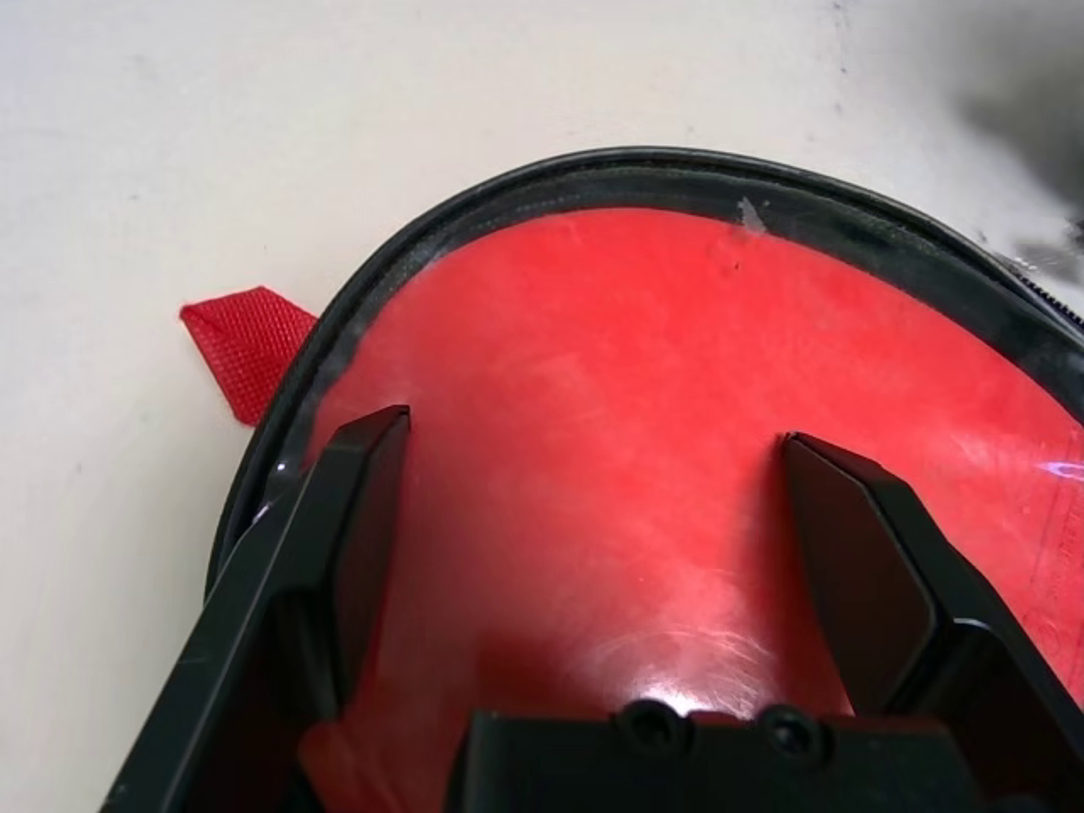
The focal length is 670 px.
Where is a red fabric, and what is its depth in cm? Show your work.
Position in the image: (249, 334)
Opposite edges: (213, 376), (264, 288)
Size in the image = √((264 − 213)² + (376 − 288)²) = 102 px
True size ≈ 2.4 cm
Distance = focal length × true size / size in the image = 670 × 2.4 / 102 = 15.8 cm
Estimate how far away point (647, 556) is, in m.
0.117
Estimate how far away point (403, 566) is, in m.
0.113
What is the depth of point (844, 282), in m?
0.146
